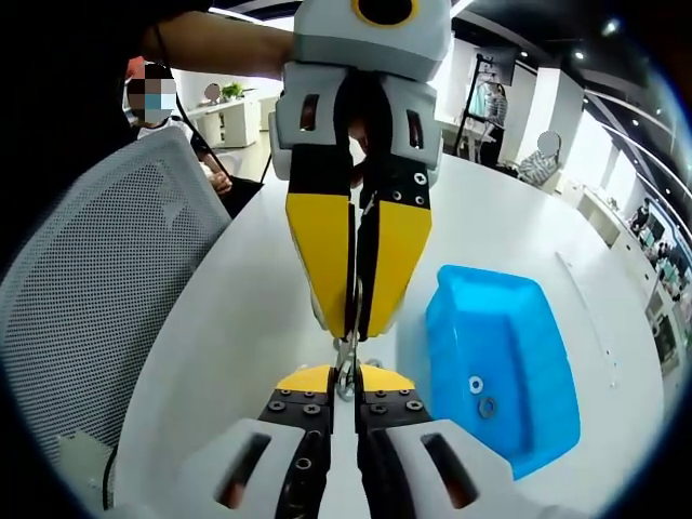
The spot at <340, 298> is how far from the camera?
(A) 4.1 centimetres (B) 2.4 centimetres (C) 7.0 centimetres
C
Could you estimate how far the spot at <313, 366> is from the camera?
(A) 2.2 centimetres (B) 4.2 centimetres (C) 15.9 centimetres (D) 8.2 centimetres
C
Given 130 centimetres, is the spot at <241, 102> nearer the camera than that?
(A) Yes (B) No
B
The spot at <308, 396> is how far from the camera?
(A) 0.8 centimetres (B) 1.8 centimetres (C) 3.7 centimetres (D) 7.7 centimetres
D
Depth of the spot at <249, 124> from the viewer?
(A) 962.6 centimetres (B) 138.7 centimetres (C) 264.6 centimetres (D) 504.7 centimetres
C
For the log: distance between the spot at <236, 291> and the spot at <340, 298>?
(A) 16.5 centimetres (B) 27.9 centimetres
A
